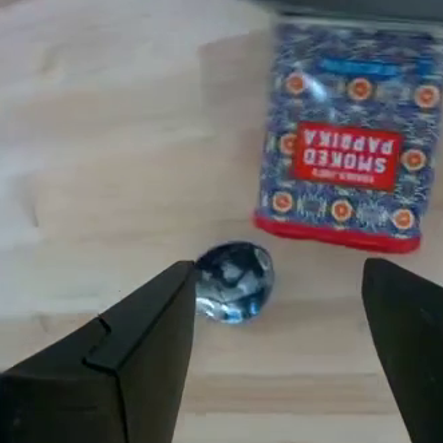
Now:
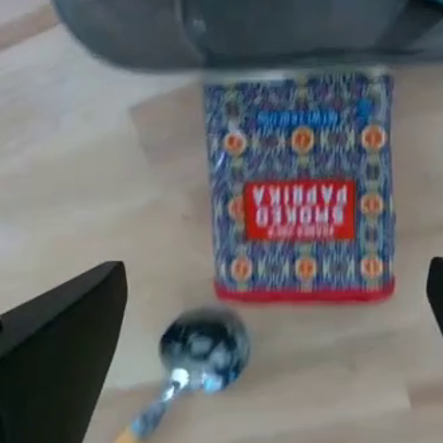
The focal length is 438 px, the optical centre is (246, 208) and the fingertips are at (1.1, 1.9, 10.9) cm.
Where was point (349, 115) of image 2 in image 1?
[408, 71]
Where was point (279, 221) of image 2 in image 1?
[324, 162]
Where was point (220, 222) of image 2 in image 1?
[269, 156]
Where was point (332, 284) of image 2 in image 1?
[363, 229]
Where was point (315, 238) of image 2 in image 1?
[354, 184]
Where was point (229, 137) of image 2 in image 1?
[292, 77]
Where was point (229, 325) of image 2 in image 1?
[259, 260]
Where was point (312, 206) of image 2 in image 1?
[357, 154]
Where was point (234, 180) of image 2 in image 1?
[290, 118]
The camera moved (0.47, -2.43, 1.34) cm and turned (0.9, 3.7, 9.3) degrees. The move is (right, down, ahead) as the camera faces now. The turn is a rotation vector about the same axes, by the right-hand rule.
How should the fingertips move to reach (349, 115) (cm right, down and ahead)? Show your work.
In image 1: (408, 71)
Lens distortion: small
With the camera's turn undone = (408, 71) rotated by (-0.9, -3.7, -9.3) degrees = (353, 60)
Parallax in y = 60 - 115 = -55 px
Pixels from centre = 60 - 208 = -148 px
Depth = (focal length * move down - pixels from centre * move ahead) / parallax = (438 * (-2.43) - (-148) * 1.34) / (-55) = (-1064.34 - (-198.32)) / (-55) = -866.02 / (-55) = 15.7 cm
Right of the camera = (x - centre x) * depth / focal length = (349 - 246) * 15.7 / 438 = 3.7 cm
Down from the camera = (y - centre y) * depth / focal length = (115 - 208) * 15.7 / 438 = -3.3 cm
Offset = (right, down, depth) - fingertips = (3.7, -3.3, 15.7) - (1.1, 1.9, 10.9) = (2.6, -5.2, 4.8) cm
Between the fingers? no
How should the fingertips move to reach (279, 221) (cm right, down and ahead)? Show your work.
In image 1: (324, 162)
Lens distortion: small
With the camera's turn undone = (324, 162) rotated by (-0.9, -3.7, -9.3) degrees = (287, 160)
Parallax in y = 160 - 221 = -61 px
Pixels from centre = 160 - 208 = -48 px
Depth = (focal length * move down - pixels from centre * move ahead) / parallax = (438 * (-2.43) - (-48) * 1.34) / (-61) = (-1064.34 - (-64.32)) / (-61) = -1000.02 / (-61) = 16.4 cm
Right of the camera = (x - centre x) * depth / focal length = (279 - 246) * 16.4 / 438 = 1.2 cm
Down from the camera = (y - centre y) * depth / focal length = (221 - 208) * 16.4 / 438 = 0.5 cm
Offset = (right, down, depth) - fingertips = (1.2, 0.5, 16.4) - (1.1, 1.9, 10.9) = (0.1, -1.4, 5.5) cm
Between the fingers? no
